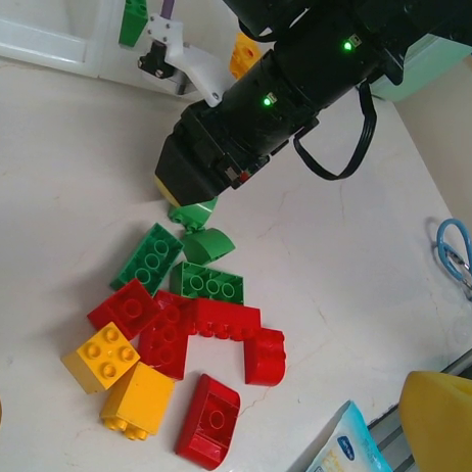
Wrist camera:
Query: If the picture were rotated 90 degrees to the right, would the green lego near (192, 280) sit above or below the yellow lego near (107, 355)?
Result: below
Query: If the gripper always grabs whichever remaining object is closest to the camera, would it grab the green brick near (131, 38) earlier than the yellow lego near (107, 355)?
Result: no
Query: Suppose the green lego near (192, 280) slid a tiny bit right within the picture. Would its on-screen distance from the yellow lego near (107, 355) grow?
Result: yes
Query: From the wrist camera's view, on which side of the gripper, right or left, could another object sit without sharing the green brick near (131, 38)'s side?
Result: right
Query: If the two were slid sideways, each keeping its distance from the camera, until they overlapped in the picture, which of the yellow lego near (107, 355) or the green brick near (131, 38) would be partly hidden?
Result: the green brick
